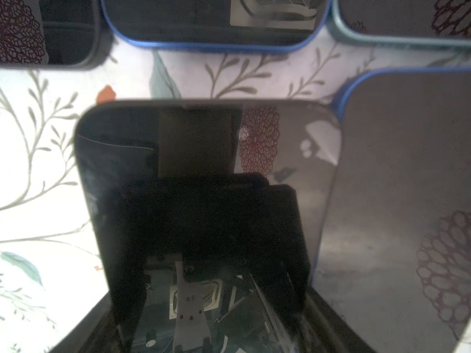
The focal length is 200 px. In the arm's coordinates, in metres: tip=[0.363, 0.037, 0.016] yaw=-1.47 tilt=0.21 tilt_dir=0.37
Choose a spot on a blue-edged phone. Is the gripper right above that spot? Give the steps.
Blue-edged phone: pixel (407, 200)
Going straight down, the gripper lands at: (210, 281)
Error right in the picture ~ 0.077 m
Error up in the picture ~ 0.043 m
Picture right, in the arm's axes = (cos(yaw), sin(yaw)) = (cos(-1.47), sin(-1.47)) = (0.101, -0.995)
Picture up, in the arm's axes = (-sin(yaw), cos(yaw)) = (0.995, 0.101)
Move = error right * picture right + error up * picture up = 0.077 * (0.101, -0.995) + 0.043 * (0.995, 0.101) = (0.051, -0.072) m
New position = tip + move = (0.363, 0.037) + (0.051, -0.072) = (0.414, -0.035) m
Length of the move = sqrt(0.051**2 + (-0.072)**2) = 0.088 m
Lined up (within 0.02 m)? 0.088 >= 0.02, so no
